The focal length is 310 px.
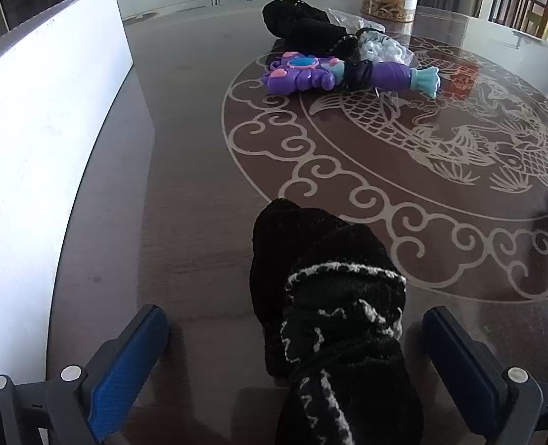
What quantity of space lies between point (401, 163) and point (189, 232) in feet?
0.396

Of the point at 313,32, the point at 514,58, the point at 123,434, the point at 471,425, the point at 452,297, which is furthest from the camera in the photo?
the point at 514,58

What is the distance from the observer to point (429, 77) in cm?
17.3

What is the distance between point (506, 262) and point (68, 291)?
8.69 inches

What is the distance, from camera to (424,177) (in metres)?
0.155

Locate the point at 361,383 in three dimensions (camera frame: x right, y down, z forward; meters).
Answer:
(0.021, 0.040, 0.065)

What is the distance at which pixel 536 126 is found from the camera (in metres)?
0.189

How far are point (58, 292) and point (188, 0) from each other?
2.856m

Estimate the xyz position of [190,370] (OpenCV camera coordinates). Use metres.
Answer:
(-0.033, 0.057, 0.104)

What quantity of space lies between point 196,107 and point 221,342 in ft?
0.544

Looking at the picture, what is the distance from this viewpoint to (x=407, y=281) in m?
0.120

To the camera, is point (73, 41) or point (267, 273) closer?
point (267, 273)

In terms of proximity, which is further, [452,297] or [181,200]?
[181,200]

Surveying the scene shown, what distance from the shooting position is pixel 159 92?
22.6 cm

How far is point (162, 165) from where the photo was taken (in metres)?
0.171

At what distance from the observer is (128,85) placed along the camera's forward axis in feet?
0.798

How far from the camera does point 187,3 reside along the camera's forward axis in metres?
2.093

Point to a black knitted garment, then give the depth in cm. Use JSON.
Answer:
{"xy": [330, 354], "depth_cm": 7.1}
